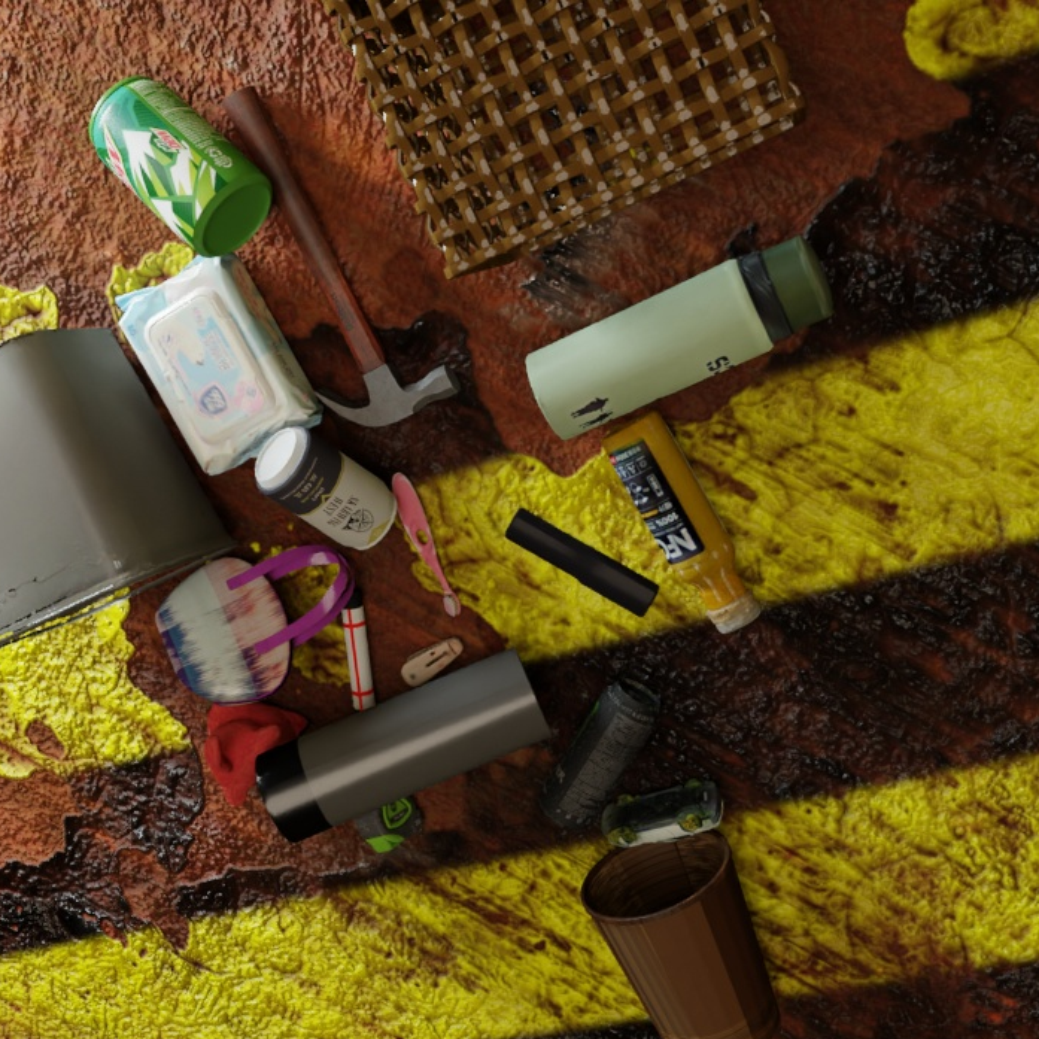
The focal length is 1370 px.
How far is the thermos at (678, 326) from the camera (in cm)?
105.8
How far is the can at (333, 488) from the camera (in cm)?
114.6
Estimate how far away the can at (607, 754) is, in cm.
117.0
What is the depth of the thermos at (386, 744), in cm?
116.3
